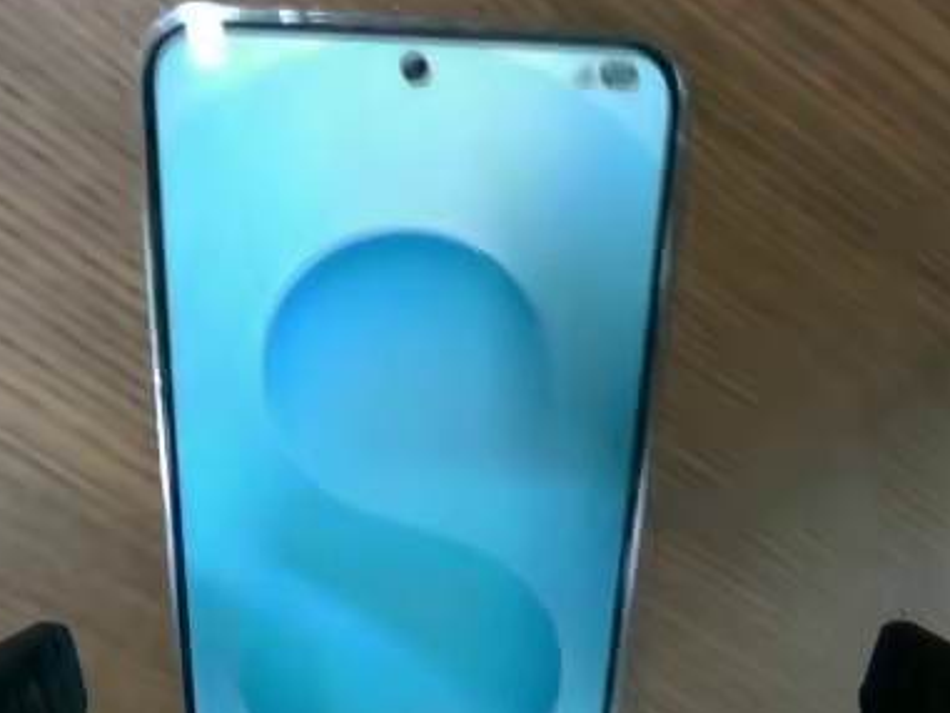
Question: fingertips to the phone at column 407, row 405, forward component along the gripper's pointing direction only? Use a full sentence.
Answer: Measured along the approach axis, the fingertips are short of the phone at column 407, row 405 by 3.1 centimeters.

Question: Is it an upward or downward move in the gripper's image to point at the phone at column 407, row 405? Use a full sentence.
Answer: In the camera picture, the vertical way to aim at the phone at column 407, row 405 is up.

Question: Compute the lateral displacement of the phone at column 407, row 405 from the center of the fingertips. Use a full sentence.
Answer: Laterally, the phone at column 407, row 405 lies away from the gripper tips by 0.9 centimeters to the left.

